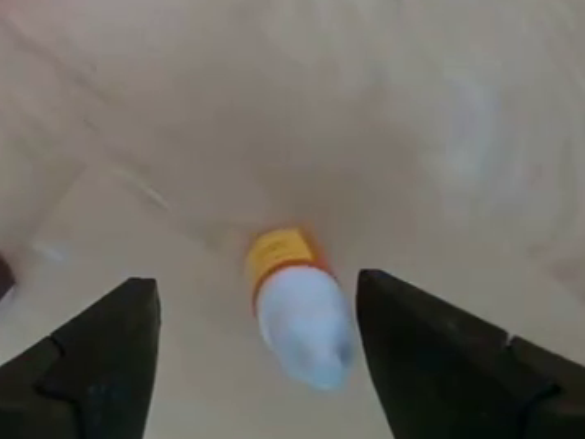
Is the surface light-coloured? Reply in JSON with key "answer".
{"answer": "yes"}
Distance of the orange dropper bottle seen at column 297, row 310 from the lens (cm)?
About 10.2 centimetres
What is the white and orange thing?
It looks like a small bottle or similar container, though it is too blurry to be certain.
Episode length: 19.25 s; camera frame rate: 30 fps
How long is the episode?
19.25 s
Checking: how far is point column 254, row 67 from the orange dropper bottle seen at column 297, row 310 (cm)?
About 5.4 centimetres
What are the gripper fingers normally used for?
They are used for grasping and holding objects.
